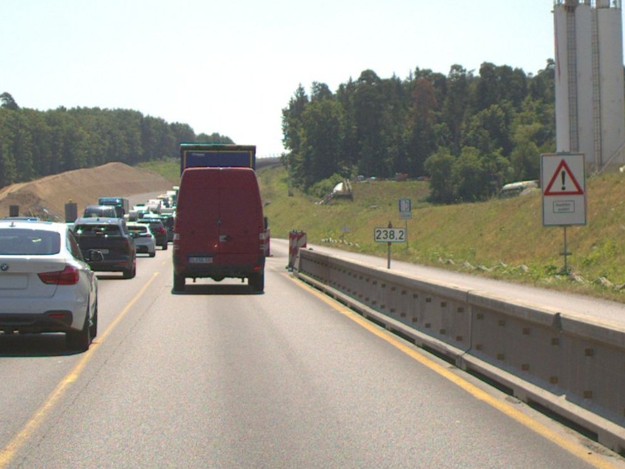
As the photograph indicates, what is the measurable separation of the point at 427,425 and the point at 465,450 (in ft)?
5.91

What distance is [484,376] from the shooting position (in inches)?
856

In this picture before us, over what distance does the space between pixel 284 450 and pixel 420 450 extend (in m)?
0.92

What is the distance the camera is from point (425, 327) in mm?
28407

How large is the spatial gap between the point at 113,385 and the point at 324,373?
2799 millimetres

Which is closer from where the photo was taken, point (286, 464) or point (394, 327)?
point (286, 464)

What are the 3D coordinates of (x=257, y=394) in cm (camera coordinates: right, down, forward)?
(-48, 139, 1909)

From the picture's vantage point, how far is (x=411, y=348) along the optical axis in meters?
26.0

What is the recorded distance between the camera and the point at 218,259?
4554 cm

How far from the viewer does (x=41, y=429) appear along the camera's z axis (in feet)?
51.9

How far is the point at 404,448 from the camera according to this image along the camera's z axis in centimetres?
1477

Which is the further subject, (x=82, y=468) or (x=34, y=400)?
(x=34, y=400)

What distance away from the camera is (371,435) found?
1565 cm

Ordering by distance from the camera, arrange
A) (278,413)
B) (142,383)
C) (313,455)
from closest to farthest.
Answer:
1. (313,455)
2. (278,413)
3. (142,383)

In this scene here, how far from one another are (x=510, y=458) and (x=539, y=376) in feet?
15.2

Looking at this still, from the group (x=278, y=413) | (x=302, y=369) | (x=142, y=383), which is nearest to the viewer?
(x=278, y=413)

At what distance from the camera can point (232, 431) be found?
15961 millimetres

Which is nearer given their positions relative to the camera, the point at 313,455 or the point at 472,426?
the point at 313,455

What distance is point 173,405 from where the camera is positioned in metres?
18.0

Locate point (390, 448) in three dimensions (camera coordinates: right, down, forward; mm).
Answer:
(520, 1428, 14786)

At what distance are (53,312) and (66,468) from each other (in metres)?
10.5

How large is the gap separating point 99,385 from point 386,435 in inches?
205

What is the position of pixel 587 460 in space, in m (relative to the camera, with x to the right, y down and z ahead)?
(1.77, 1.44, 14.19)
